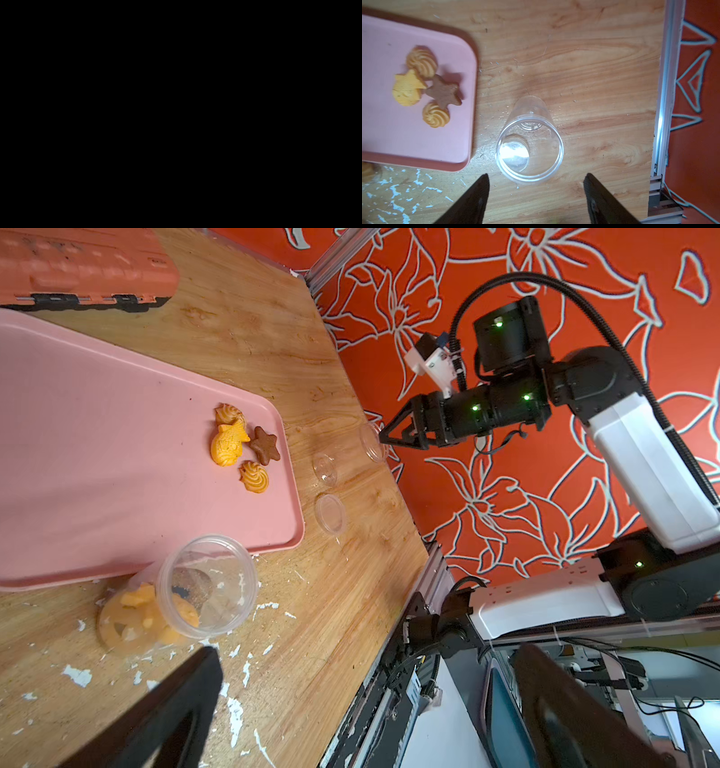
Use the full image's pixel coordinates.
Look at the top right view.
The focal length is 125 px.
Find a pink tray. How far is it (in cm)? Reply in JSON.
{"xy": [400, 145], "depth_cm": 22.9}
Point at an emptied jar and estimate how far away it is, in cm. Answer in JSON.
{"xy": [530, 139], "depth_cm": 23.8}
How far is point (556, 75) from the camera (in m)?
0.213
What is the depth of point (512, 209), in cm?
27.8
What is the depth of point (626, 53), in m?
0.210
